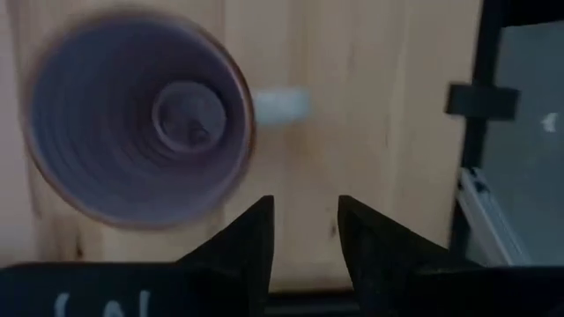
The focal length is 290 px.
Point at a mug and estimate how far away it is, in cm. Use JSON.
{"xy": [137, 123], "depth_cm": 17.5}
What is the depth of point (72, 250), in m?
0.216
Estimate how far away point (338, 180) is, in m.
0.234
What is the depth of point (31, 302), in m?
0.035
